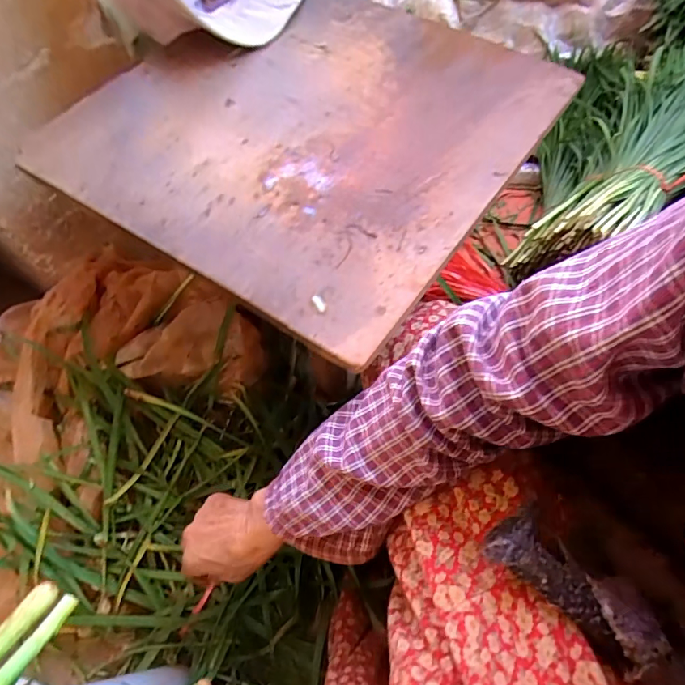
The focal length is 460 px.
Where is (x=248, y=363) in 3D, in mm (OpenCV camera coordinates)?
(-136, 33, 680)

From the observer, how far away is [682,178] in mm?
659

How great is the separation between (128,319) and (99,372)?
0.087 meters

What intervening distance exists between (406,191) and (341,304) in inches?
5.61

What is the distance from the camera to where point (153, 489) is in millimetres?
594

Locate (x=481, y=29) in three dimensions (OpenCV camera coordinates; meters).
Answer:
(0.309, -0.681, 1.056)

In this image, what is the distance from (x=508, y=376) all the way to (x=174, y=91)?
0.516 m

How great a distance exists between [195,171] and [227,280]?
0.153m

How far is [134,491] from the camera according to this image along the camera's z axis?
596mm

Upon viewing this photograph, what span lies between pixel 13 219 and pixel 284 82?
1.309ft

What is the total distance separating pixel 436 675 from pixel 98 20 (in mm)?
824

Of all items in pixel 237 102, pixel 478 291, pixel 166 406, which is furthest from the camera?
pixel 478 291

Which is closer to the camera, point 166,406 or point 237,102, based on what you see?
point 237,102

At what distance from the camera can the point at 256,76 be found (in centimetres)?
57.9

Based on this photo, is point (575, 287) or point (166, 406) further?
point (166, 406)

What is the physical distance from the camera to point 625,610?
0.231m

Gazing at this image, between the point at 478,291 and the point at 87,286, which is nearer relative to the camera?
the point at 87,286

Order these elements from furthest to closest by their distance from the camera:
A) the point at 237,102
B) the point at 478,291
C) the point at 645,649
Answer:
the point at 478,291 → the point at 237,102 → the point at 645,649

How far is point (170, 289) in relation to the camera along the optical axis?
69.1 centimetres

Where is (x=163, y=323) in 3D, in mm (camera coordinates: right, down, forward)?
(-265, -25, 703)

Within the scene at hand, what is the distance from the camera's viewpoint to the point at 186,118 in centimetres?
52.8

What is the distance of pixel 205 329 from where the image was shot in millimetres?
661

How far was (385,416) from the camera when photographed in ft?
1.043
